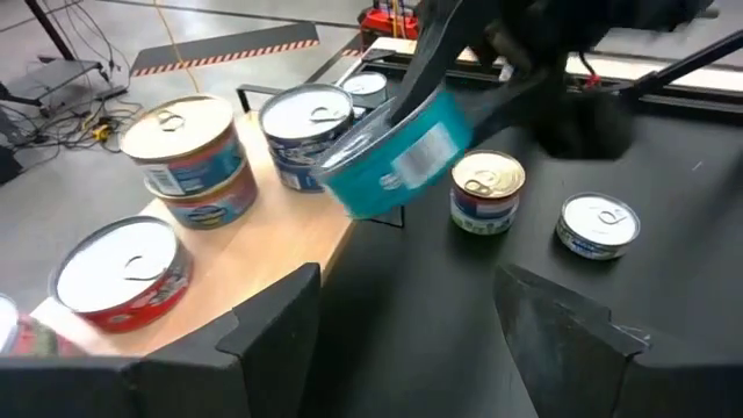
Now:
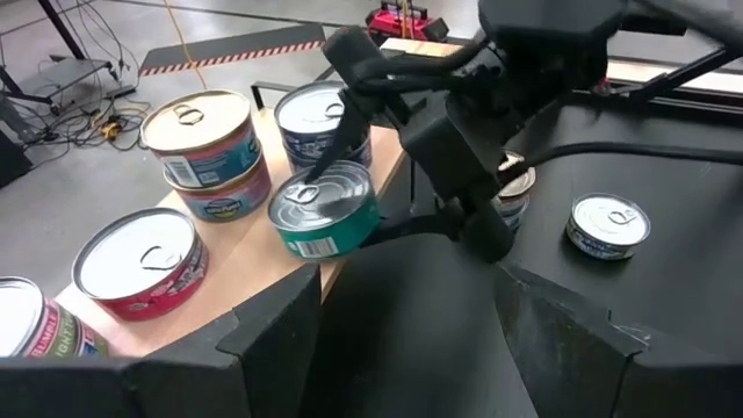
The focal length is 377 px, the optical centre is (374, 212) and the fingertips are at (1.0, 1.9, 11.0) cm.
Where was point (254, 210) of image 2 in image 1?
[240, 217]
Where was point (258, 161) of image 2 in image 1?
[242, 167]
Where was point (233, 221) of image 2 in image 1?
[218, 228]
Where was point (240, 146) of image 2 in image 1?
[223, 153]
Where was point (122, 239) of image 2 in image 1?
[103, 249]
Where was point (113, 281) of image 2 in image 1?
[93, 293]
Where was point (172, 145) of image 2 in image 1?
[152, 153]
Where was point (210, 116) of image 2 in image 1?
[192, 122]
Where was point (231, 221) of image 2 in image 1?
[216, 228]
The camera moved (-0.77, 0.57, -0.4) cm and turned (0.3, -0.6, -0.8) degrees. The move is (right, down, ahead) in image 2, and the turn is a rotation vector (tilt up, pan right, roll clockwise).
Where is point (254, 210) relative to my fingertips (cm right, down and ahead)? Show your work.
Match in image 1: (240, 217)
Lens distortion: small
Without the rotation = (240, 217) rotated by (-0.3, 0.6, 0.8) degrees = (244, 217)
Parallax in x = 244 - 254 = -10 px
Pixels from centre = 244 - 374 = -130 px
Depth = (focal length · move right - pixels from centre · move ahead) / parallax = (377 · (-0.77) - (-130) · (-0.4)) / (-10) = (-290.29 - 52) / (-10) = -342.29 / (-10) = 34.2 cm
Right of the camera = (x - centre x) · depth / focal length = (254 - 374) · 34.2 / 377 = -10.9 cm
Down from the camera = (y - centre y) · depth / focal length = (210 - 212) · 34.2 / 377 = -0.2 cm
From the fingertips = (right, down, depth) - fingertips = (-10.9, -0.2, 34.2) - (1.0, 1.9, 11.0) = (-11.9, -2.1, 23.2) cm
Would the fingertips close on that exact spot? no
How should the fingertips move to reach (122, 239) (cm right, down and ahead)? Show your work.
Match in image 1: (103, 249)
Lens distortion: small
Without the rotation = (103, 249) rotated by (-0.3, 0.6, 0.8) degrees = (108, 247)
Parallax in x = 108 - 122 = -14 px
Pixels from centre = 108 - 374 = -266 px
Depth = (focal length · move right - pixels from centre · move ahead) / parallax = (377 · (-0.77) - (-266) · (-0.4)) / (-14) = (-290.29 - 106.4) / (-14) = -396.69 / (-14) = 28.3 cm
Right of the camera ≈ -19.2 cm
Down from the camera ≈ 2.1 cm
From the fingertips = (right, down, depth) - fingertips = (-19.2, 2.1, 28.3) - (1.0, 1.9, 11.0) = (-20.2, 0.2, 17.3) cm
Would the fingertips close on that exact spot? no
